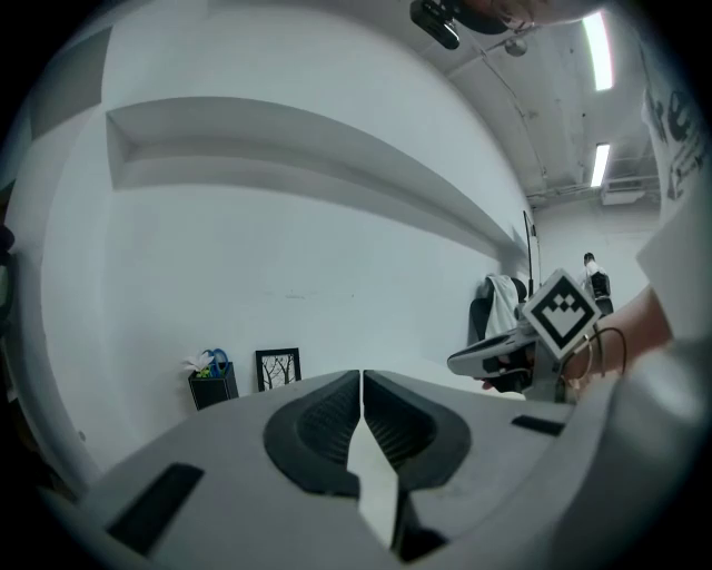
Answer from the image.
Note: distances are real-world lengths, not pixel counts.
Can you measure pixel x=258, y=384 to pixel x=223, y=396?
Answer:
About 10cm, straight-line.
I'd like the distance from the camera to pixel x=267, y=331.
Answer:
That's 40cm.
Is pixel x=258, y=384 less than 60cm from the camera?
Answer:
yes
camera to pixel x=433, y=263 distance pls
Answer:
75cm.
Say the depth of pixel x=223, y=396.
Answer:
I'd estimate 26cm.
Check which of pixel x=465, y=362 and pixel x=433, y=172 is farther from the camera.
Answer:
Looks like pixel x=433, y=172.
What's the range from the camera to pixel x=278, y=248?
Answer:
That's 42cm.
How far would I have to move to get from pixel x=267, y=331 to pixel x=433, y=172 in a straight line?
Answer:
Close to 74cm.
